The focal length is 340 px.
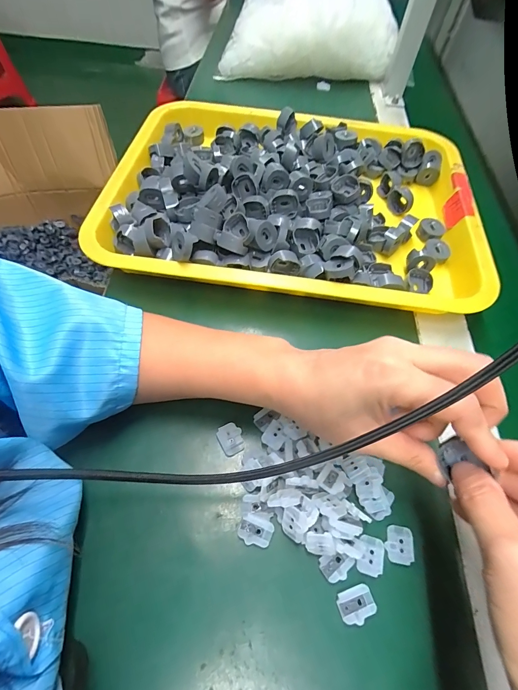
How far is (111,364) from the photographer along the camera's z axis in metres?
0.214

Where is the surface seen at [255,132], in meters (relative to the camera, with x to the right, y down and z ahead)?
(-0.004, -0.273, 0.442)

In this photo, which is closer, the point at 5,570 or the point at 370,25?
the point at 5,570

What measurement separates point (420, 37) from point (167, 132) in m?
0.397

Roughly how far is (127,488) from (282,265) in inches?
8.77

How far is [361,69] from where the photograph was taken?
0.574m

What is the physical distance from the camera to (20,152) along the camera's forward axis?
0.955 metres

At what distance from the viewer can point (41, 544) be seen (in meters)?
0.170

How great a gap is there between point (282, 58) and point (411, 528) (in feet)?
2.120

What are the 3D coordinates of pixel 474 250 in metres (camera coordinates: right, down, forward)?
(0.214, -0.094, 0.339)

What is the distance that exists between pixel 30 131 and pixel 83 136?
0.133 metres

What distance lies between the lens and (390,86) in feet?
1.813

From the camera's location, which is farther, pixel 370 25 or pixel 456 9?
pixel 456 9

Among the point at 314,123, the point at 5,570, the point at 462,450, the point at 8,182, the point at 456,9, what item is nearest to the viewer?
the point at 5,570

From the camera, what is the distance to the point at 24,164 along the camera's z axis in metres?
0.979

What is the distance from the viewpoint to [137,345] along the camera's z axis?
0.221 meters

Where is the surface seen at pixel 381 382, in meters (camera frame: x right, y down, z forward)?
(0.062, 0.019, 0.172)

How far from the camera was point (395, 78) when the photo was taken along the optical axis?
1.776ft

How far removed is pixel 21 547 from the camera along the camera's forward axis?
0.165 m

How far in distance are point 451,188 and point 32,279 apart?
424mm

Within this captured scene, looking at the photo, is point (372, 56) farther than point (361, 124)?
Yes

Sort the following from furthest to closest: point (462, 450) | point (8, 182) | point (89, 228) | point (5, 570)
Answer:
1. point (8, 182)
2. point (89, 228)
3. point (462, 450)
4. point (5, 570)

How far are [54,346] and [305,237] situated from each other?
23.5 centimetres
